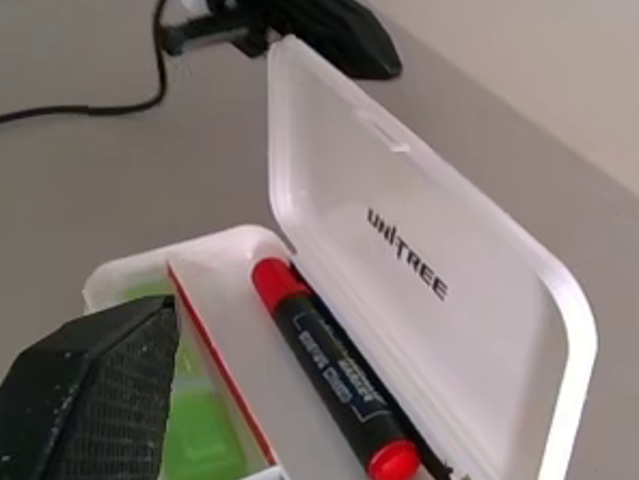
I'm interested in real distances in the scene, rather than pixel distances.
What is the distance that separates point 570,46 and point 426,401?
374 mm

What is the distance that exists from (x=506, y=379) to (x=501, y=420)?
0.60 inches

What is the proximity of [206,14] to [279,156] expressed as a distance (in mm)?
82

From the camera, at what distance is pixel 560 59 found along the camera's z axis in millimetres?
567

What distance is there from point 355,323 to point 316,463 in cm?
5.8

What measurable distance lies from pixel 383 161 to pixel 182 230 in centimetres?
15.8

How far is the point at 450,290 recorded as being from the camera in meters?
0.264

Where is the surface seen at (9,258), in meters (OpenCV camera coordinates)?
(-0.145, 0.009, 0.404)

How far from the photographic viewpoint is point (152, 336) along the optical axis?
0.094 meters

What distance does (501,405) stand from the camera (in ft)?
0.816

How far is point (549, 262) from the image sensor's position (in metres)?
0.206

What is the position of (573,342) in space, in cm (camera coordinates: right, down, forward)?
(6.1, 2.5, 20.1)

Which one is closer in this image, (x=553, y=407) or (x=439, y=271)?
(x=553, y=407)

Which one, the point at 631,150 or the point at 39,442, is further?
the point at 631,150

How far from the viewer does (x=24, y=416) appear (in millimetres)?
72

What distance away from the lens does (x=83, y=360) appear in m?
0.079

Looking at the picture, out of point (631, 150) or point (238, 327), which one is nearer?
point (238, 327)

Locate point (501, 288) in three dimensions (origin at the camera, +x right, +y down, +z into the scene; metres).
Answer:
(0.050, 0.013, 0.231)

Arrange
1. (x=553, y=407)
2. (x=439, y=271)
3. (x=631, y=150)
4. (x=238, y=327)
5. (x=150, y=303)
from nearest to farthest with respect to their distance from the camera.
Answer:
(x=150, y=303)
(x=553, y=407)
(x=439, y=271)
(x=238, y=327)
(x=631, y=150)

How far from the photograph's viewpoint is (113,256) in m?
0.400

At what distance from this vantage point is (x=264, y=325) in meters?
0.355

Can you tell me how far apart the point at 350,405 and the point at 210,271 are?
4.51 inches

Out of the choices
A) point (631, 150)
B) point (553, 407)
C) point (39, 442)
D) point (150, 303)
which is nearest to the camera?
point (39, 442)
